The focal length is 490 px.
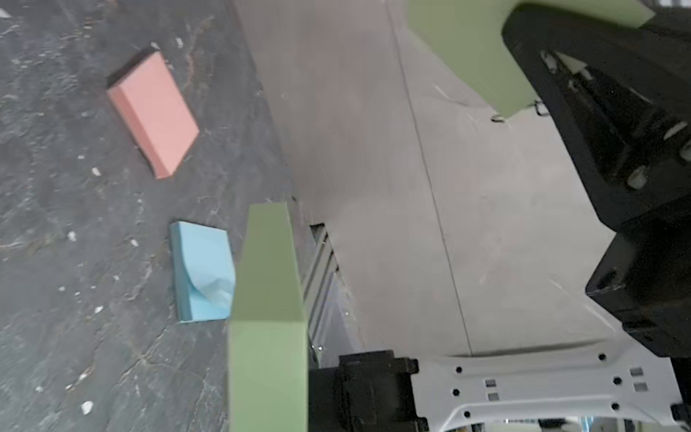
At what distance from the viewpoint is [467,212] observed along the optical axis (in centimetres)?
75.9

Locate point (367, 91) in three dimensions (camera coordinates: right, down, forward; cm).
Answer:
(2.6, -16.7, 70.4)

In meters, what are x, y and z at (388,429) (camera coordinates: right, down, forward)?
(0.035, 0.177, 0.447)

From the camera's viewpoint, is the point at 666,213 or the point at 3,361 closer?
the point at 666,213

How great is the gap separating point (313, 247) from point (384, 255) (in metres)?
0.137

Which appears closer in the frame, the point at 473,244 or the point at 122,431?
the point at 122,431

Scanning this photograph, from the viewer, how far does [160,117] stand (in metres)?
0.379

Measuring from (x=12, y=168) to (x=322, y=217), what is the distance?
567 mm

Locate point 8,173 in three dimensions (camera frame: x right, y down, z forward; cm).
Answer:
(-18.7, -2.2, 24.4)

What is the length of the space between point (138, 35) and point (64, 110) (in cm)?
12.6

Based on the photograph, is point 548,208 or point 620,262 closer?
point 620,262

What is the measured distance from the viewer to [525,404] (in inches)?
16.57

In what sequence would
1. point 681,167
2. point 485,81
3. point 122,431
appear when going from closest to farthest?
point 681,167 → point 485,81 → point 122,431

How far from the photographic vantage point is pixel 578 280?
2.559ft

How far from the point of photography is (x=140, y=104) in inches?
13.99

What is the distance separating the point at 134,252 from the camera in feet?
1.100

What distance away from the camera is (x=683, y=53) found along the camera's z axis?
0.470ft

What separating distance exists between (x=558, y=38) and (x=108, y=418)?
0.296 m

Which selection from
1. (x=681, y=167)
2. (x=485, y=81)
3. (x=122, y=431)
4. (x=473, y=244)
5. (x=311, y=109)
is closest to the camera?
(x=681, y=167)

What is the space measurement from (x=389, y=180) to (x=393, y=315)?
0.231 metres

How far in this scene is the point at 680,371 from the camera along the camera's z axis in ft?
1.308

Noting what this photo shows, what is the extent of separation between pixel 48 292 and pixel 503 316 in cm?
70.9

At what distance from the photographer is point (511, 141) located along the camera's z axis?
2.323 feet
